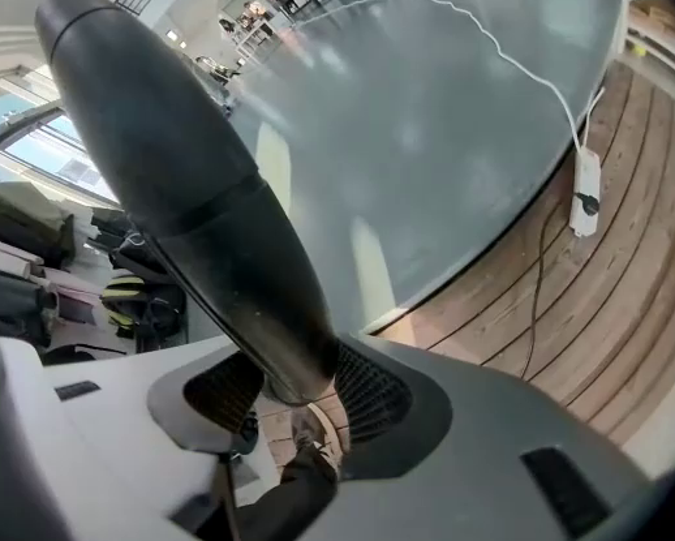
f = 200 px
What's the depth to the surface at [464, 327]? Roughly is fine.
375mm
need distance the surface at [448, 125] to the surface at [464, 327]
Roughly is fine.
488mm
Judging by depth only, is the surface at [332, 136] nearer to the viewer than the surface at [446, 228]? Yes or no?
No
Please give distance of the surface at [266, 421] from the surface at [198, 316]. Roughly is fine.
534mm
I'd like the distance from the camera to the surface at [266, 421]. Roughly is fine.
561mm
